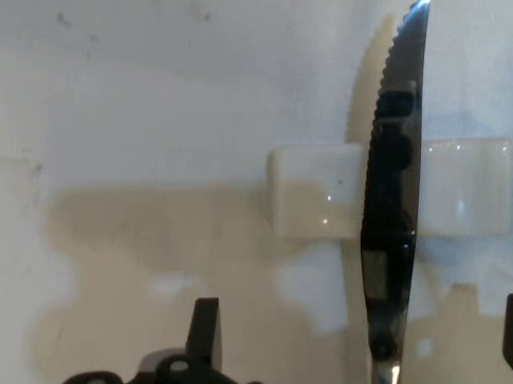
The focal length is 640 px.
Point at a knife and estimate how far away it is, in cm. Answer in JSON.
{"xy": [394, 165], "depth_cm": 20.0}
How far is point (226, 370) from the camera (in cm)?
23.0
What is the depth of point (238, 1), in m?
0.225
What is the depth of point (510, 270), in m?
0.221
